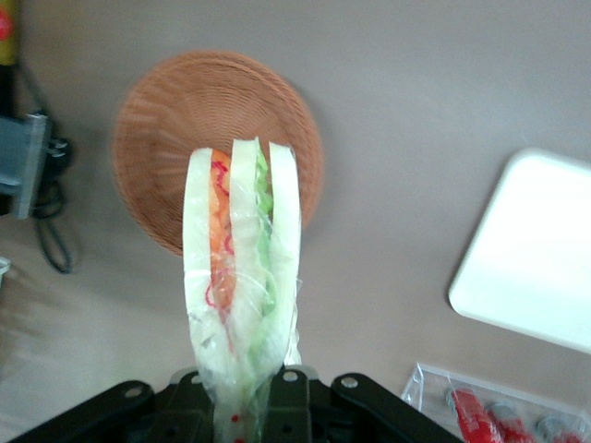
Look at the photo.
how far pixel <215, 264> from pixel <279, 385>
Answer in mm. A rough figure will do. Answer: 51
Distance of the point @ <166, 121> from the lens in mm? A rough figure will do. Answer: 516
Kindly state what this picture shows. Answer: The picture shows a robotic gripper holding a wrapped sandwich over a light surface near a round woven basket.
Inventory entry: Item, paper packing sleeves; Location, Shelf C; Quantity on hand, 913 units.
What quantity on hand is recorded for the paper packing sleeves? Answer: The recorded quantity on hand is 913 units.
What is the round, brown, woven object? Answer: It is a wicker-style basket.
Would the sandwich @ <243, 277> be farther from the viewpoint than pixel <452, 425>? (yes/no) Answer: no
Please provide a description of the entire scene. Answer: A black gripper holds a sandwich in clear wrapping above a pale surface, with a round brown woven basket beneath it. A white, rounded-corner object lies to the right, and a clear container of red cans is at the lower right. Part of a device with a dark cable is visible at the left edge.
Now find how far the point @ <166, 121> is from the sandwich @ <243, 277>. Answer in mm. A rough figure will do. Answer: 451
